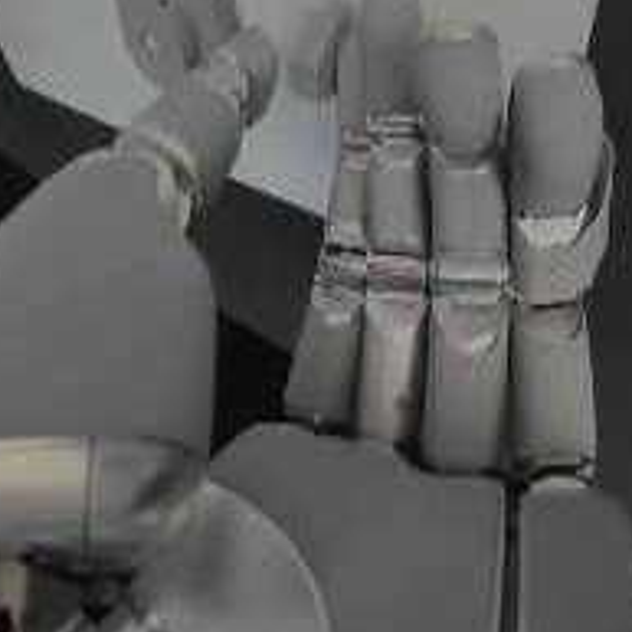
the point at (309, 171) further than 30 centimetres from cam No
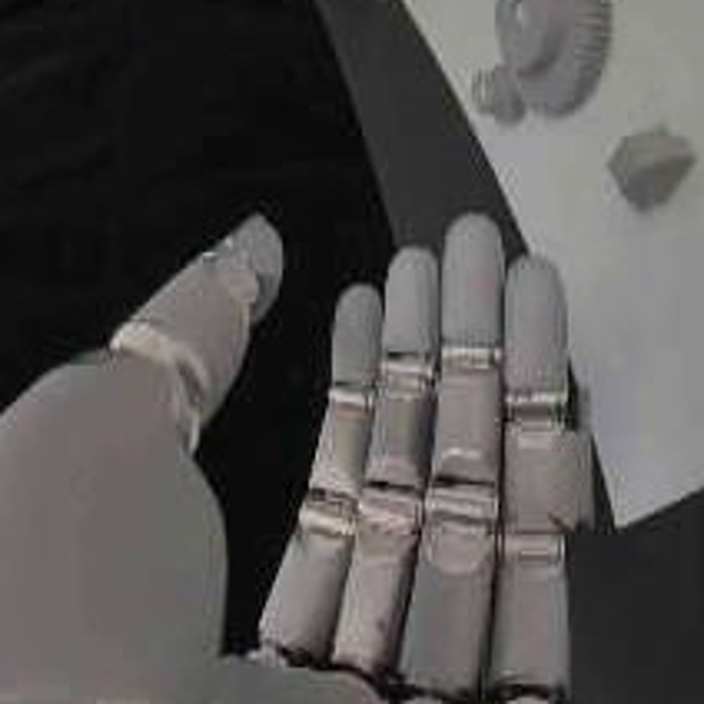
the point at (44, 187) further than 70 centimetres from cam Yes
